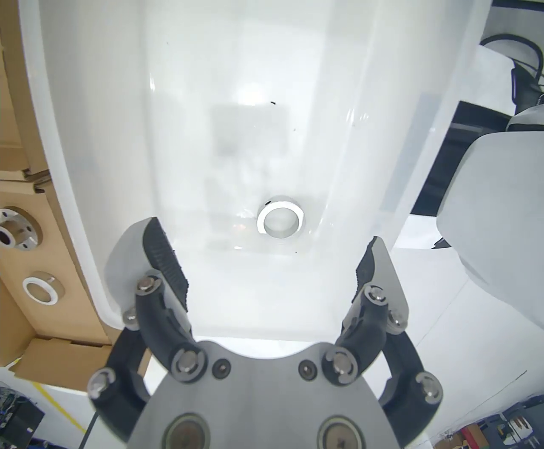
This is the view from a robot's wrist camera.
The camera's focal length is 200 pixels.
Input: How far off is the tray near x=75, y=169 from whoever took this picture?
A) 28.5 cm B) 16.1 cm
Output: B
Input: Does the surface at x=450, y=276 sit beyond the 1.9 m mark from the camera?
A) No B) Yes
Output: A
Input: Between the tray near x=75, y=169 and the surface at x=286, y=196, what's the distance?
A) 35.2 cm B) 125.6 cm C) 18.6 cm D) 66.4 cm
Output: C
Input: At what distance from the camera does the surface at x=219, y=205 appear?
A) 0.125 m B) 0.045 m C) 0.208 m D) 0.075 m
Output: C
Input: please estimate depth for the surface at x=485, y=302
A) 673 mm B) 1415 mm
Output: B
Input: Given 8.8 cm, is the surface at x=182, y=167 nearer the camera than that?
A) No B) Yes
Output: A
